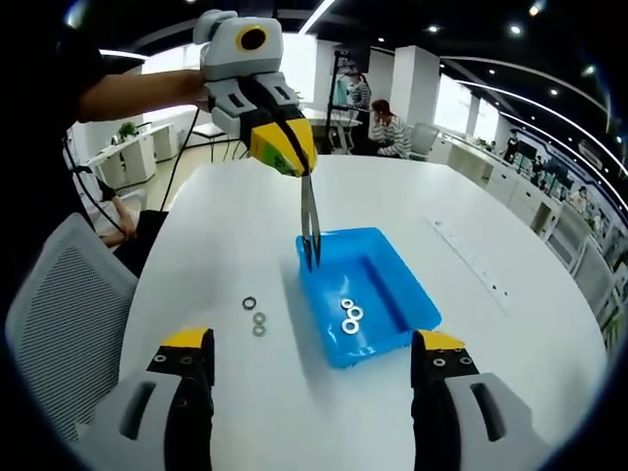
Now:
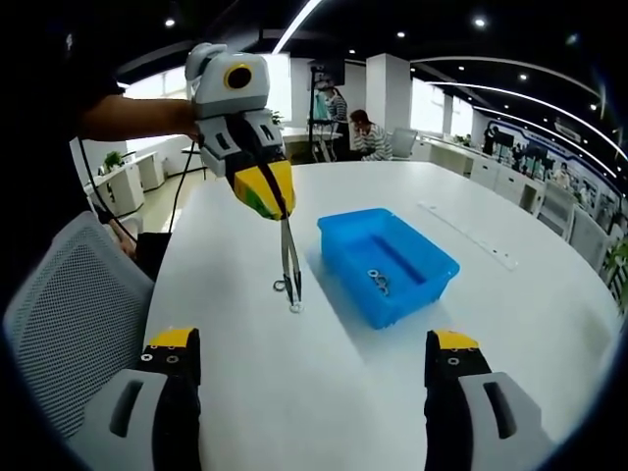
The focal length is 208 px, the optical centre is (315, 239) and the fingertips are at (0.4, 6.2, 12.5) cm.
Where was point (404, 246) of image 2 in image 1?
[390, 276]
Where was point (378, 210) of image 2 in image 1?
[370, 229]
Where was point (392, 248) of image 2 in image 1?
[378, 275]
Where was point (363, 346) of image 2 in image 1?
[322, 386]
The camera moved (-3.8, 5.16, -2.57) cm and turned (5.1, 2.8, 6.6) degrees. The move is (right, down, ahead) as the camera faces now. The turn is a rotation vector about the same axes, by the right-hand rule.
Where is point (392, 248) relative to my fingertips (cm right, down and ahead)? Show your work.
Same point in image 1: (378, 275)
Lens distortion: small
With the camera's turn undone = (378, 275) rotated by (-5.1, -2.8, -6.6) degrees = (373, 287)
Disparity in y = 287 − 248 = 39 px
Pixels from centre = 287 − 239 = 48 px
Depth = (focal length × move down − pixels from centre × move ahead) ÷ disparity = (208 × 5.16 − 48 × (-2.57)) ÷ 39 = (1073.28 − (-123.36)) ÷ 39 = 1196.64 ÷ 39 = 30.7 cm
Right of the camera ≈ 12.1 cm
Down from the camera ≈ 1.4 cm
Offset = (right, down, depth) − fingertips = (12.1, 1.4, 30.7) − (0.4, 6.2, 12.5) = (11.7, -4.8, 18.2) cm
Would the fingertips close on that exact spot? no
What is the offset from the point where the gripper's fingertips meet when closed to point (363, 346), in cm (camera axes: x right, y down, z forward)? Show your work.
Same point in image 1: (322, 386)
Lens distortion: too large to triangulate
Estimated depth ≈ 18.3 cm
Right of the camera ≈ 4.8 cm
Down from the camera ≈ 10.6 cm
Offset = (right, down, depth) − fingertips = (4.8, 10.6, 18.3) − (0.4, 6.2, 12.5) = (4.4, 4.4, 5.8) cm
Would the fingertips close on that exact spot? no
